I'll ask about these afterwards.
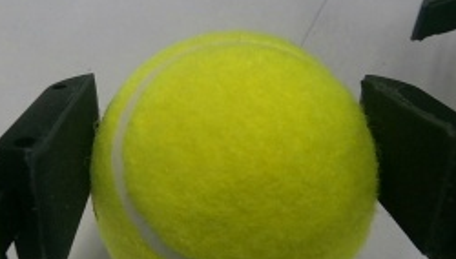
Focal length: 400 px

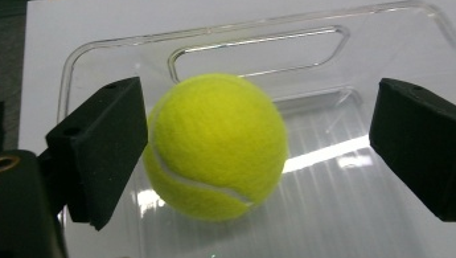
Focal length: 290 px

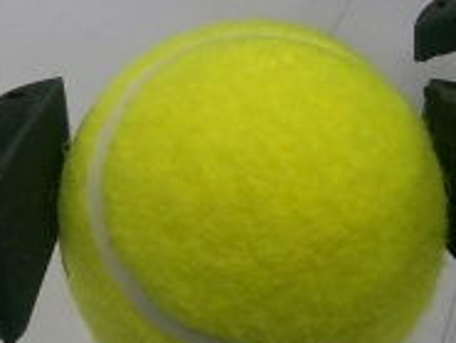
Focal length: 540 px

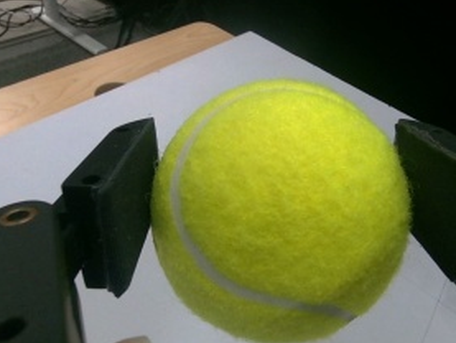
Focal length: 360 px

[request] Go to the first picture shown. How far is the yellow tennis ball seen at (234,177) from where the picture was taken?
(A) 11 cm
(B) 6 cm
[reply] (B)
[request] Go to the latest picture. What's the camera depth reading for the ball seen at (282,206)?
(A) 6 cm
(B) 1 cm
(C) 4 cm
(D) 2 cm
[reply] (A)
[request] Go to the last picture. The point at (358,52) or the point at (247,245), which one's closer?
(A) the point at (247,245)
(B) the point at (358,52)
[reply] (A)
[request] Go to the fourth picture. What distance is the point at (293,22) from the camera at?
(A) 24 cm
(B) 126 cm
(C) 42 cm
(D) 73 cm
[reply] (B)
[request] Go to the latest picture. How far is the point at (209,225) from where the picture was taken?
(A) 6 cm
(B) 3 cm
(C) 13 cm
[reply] (A)
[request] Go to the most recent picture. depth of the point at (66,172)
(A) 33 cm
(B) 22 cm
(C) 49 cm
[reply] (A)
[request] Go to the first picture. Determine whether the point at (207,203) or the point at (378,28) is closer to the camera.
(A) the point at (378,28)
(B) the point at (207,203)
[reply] (B)
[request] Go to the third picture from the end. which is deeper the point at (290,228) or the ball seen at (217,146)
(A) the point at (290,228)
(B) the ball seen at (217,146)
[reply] (A)
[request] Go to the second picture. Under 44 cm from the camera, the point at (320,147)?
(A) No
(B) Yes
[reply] (B)
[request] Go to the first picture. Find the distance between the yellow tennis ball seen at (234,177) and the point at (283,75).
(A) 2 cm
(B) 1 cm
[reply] (A)
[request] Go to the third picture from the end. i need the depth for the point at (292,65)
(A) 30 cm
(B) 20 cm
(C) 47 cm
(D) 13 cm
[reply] (B)
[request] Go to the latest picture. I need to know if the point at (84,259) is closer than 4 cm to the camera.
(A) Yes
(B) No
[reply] (B)
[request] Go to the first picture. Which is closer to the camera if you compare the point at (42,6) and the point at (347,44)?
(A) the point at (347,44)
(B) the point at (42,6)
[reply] (B)
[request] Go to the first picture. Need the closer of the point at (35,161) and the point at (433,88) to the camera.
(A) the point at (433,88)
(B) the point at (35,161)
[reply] (B)
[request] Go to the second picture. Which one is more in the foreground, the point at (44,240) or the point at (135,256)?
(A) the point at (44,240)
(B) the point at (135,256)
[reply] (A)
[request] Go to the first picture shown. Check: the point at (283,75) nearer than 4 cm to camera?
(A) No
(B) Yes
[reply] (A)
